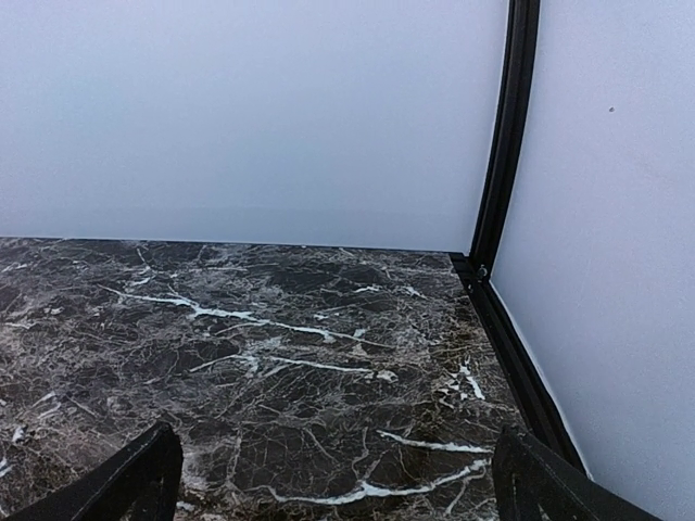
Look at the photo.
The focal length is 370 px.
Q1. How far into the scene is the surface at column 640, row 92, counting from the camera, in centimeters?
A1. approx. 20.6 centimeters

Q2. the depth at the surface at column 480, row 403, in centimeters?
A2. approx. 26.3 centimeters

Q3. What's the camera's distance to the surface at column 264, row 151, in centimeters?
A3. approx. 45.0 centimeters

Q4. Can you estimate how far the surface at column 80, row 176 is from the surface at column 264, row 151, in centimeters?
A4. approx. 29.0 centimeters

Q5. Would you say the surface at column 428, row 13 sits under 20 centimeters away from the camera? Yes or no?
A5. no

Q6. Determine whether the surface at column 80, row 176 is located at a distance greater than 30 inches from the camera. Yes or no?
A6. no

